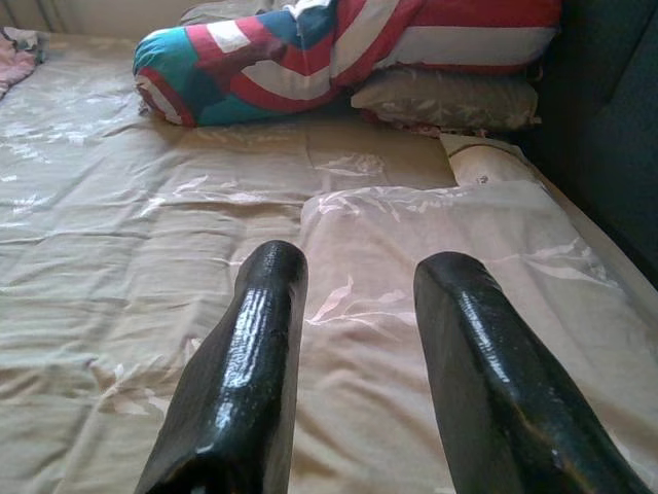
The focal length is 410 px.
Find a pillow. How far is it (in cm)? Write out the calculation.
Pixel: (405, 95)
Edge pixels: (356, 92), (536, 107)
Size in pixels = sqrt((536 - 356)^2 + (107 - 92)^2) = 181 px
Actual size ≈ 39.3 cm
Distance = focal length * actual size / size in pixels = 410 * 39.3 / 181 = 89.0 cm
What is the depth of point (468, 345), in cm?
6.9
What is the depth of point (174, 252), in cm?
60.1
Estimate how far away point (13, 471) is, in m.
0.360
